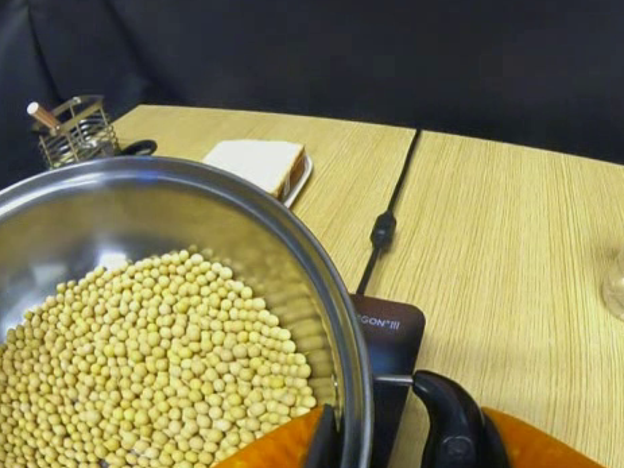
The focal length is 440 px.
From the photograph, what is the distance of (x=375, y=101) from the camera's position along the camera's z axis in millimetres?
613

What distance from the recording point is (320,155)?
56.8 cm

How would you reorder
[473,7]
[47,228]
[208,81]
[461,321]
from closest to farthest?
1. [47,228]
2. [461,321]
3. [473,7]
4. [208,81]

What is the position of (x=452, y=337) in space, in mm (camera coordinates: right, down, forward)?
(103, 87, 311)

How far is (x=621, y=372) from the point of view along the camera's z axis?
0.830ft

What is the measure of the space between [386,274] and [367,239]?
0.054 meters

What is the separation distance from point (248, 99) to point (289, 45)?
130mm

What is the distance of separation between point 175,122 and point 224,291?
22.93 inches

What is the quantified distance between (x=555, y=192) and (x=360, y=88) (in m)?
0.320

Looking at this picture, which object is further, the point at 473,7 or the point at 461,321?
the point at 473,7

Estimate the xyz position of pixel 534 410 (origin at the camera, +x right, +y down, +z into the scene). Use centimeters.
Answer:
(14.4, 13.3, 24.6)

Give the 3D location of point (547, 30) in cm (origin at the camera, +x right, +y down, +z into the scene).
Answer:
(27.5, -29.3, 43.7)

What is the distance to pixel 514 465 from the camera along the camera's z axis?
0.279 ft

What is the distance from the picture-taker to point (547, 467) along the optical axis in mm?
81

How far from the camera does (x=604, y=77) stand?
0.442 m

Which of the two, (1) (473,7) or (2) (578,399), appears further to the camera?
(1) (473,7)

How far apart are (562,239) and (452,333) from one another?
6.84 inches

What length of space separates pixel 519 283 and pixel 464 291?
1.99 inches

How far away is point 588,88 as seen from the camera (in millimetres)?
463

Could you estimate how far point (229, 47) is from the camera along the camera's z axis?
0.633 meters

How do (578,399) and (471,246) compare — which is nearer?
(578,399)

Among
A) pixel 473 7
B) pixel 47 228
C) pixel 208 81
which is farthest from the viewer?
pixel 208 81

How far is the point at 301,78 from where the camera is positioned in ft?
2.083
